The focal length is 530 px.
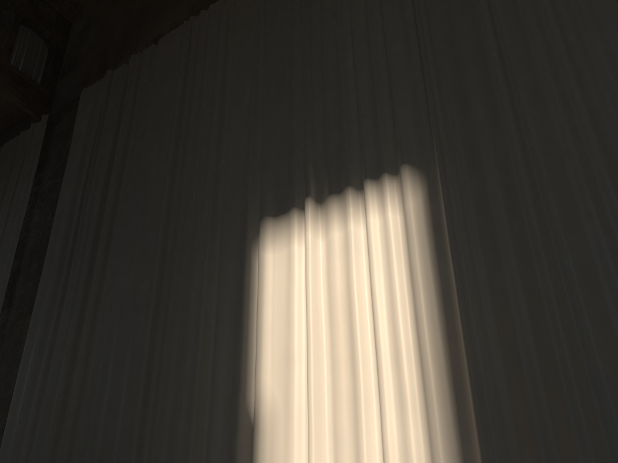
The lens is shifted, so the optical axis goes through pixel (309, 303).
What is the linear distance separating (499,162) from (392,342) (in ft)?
5.69

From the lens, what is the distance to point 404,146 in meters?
4.94

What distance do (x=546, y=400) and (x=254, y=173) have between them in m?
3.95

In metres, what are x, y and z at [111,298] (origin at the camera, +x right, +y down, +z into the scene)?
(-2.47, -0.06, 6.66)

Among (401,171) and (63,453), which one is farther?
(63,453)

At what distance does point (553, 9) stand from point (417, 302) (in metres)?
2.87

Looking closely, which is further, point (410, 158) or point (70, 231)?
point (70, 231)

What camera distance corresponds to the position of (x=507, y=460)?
3543 mm

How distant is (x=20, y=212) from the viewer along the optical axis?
29.8ft

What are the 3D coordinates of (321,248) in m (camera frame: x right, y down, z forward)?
(0.12, -0.53, 5.14)

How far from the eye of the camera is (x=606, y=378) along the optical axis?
3412mm

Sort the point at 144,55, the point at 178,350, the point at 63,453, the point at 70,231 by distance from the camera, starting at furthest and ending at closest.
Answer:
1. the point at 144,55
2. the point at 70,231
3. the point at 63,453
4. the point at 178,350

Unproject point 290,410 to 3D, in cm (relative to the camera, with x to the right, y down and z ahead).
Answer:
(-16, 93, 461)

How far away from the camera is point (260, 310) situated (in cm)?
516

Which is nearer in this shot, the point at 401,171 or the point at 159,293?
the point at 401,171

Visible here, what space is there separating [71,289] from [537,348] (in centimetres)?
606

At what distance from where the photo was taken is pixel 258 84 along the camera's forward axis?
662cm

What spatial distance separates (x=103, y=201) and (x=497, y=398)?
20.4 feet

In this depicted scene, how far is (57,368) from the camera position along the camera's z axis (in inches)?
268

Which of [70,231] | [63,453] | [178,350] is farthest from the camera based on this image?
[70,231]

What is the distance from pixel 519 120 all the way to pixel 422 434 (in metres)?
2.68

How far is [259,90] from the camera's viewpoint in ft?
21.6

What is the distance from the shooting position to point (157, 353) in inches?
227
